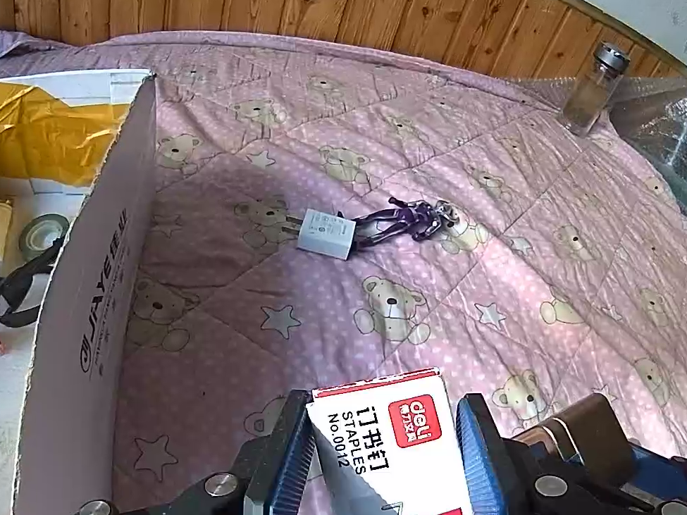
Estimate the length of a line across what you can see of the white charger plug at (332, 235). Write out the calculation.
Physical span ≈ 4.2 cm
Edge pixels: (300, 227), (352, 241)
Span in pixels = √((352 - 300)² + (241 - 227)²) = 54 px
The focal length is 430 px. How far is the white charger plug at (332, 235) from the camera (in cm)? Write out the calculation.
Depth = focal length · physical span / span in pixels = 430 · 4.2 / 54 = 33.4 cm
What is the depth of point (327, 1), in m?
0.538
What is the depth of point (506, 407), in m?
0.305
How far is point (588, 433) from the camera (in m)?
0.162
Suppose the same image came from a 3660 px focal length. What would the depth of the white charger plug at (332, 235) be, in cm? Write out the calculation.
Depth = focal length · physical span / span in pixels = 3660 · 4.2 / 54 = 284.7 cm
